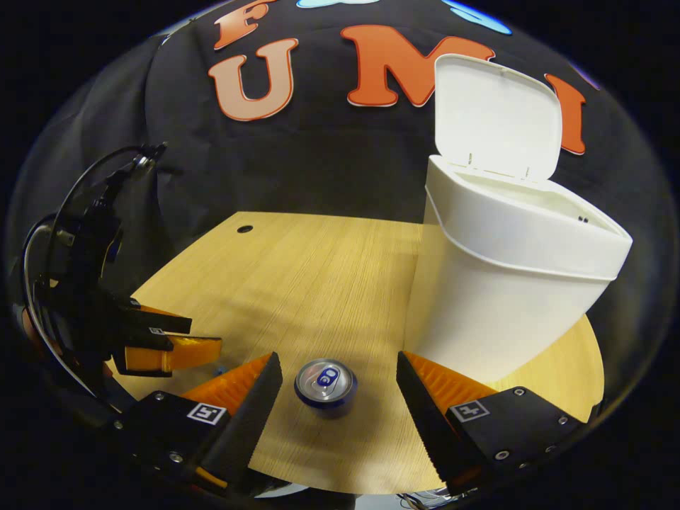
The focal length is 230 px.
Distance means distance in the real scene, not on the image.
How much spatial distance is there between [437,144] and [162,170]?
76.3cm

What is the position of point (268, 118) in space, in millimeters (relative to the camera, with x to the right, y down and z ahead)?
(-194, -433, 498)

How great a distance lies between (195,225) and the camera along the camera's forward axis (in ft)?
2.30

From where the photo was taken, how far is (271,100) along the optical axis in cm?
44.9

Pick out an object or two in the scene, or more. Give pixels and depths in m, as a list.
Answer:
- wooden bench (333, 283): 0.460 m
- white garbage bin (503, 283): 0.135 m
- upright pop can (326, 382): 0.185 m

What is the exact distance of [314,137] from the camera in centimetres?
52.7

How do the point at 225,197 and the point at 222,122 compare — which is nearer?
the point at 222,122

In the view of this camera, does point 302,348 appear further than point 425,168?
No

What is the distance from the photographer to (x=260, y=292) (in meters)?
0.44

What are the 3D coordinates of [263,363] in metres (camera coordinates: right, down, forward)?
(-0.048, 0.076, 0.120)

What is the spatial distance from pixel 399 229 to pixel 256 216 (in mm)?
495

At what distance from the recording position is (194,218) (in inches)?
26.92

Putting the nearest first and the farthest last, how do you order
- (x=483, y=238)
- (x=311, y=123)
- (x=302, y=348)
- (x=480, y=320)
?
1. (x=483, y=238)
2. (x=480, y=320)
3. (x=302, y=348)
4. (x=311, y=123)

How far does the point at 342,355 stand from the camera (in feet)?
1.04

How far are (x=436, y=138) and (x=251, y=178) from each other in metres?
0.62

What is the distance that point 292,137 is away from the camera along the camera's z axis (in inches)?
21.19

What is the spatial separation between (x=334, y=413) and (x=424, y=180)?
61.1cm

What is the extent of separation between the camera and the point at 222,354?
1.008ft
